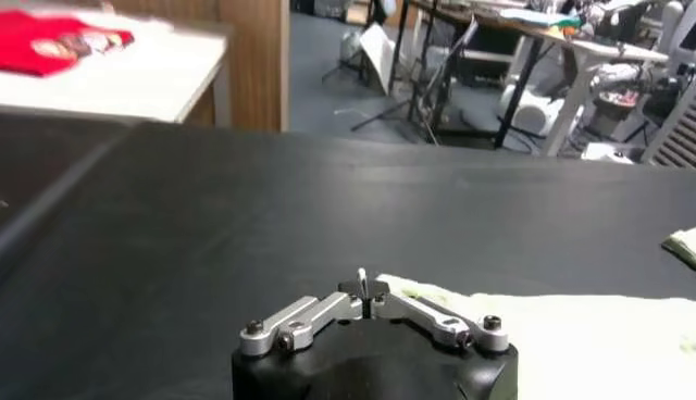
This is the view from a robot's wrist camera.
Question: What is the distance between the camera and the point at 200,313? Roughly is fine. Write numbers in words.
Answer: twenty-two centimetres

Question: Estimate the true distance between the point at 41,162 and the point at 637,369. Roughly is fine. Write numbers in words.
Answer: forty-nine centimetres

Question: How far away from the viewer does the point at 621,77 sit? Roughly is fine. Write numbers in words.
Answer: one hundred sixty-nine centimetres

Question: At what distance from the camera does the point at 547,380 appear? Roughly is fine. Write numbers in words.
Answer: twenty-one centimetres

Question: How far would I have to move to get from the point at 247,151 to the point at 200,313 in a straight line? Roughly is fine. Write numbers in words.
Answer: twenty centimetres

